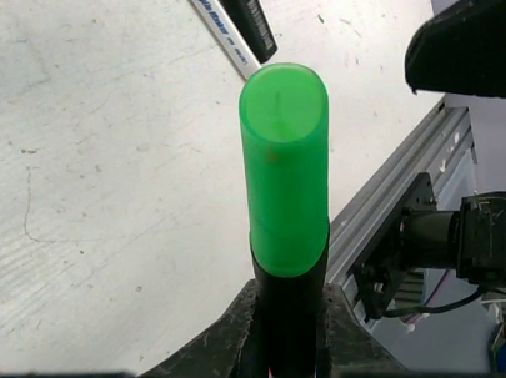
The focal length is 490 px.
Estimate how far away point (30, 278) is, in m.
0.215
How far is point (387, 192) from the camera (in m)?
0.512
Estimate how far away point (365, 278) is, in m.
0.465
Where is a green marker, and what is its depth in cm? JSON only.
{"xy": [284, 96], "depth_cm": 8.3}
